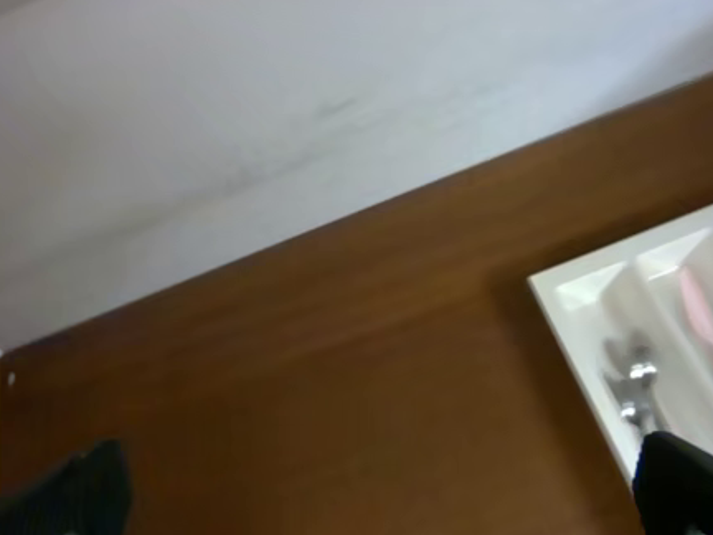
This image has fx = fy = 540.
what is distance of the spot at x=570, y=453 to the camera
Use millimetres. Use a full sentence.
The spot at x=570, y=453 has a depth from the camera of 476 millimetres.
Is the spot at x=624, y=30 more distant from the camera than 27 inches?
no
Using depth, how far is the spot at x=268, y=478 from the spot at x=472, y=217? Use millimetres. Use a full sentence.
The Euclidean distance from the spot at x=268, y=478 to the spot at x=472, y=217 measures 355 millimetres.
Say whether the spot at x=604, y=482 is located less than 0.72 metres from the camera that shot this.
yes
